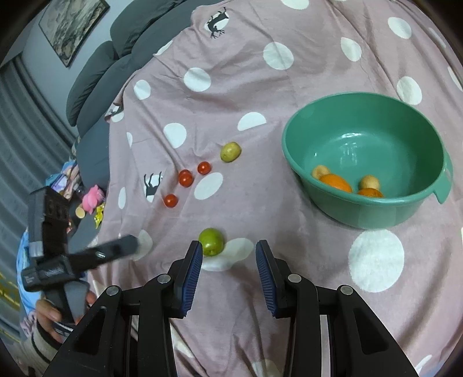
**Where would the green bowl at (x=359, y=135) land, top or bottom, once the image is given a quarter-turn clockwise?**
bottom

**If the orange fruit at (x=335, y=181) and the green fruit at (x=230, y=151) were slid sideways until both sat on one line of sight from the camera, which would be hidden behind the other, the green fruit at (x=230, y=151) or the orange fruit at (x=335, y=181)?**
the green fruit

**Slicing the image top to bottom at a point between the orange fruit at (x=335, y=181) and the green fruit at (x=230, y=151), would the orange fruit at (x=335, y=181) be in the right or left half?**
right

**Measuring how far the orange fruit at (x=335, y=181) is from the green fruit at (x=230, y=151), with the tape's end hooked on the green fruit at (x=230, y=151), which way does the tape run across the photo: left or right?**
right

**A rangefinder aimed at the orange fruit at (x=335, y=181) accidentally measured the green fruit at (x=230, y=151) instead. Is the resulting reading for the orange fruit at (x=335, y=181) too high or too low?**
too high

